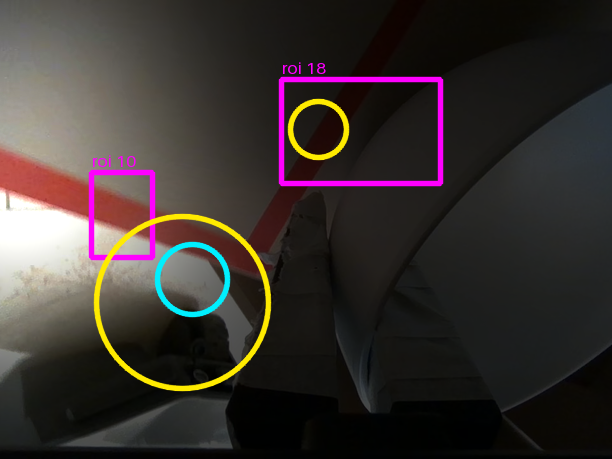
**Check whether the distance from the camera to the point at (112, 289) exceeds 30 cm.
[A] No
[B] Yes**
B

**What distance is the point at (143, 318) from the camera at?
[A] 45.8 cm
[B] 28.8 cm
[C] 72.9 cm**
C

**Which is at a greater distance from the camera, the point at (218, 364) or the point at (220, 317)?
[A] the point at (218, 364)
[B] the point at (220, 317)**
B

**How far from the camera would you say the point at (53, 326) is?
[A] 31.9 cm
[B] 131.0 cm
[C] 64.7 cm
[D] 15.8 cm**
C

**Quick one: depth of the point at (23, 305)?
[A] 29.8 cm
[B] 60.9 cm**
B

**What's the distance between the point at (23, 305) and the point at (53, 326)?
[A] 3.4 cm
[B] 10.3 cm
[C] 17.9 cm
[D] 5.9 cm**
D

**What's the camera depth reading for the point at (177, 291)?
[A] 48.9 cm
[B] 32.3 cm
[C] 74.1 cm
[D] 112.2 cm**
C

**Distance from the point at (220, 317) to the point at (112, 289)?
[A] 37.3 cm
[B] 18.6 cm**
B

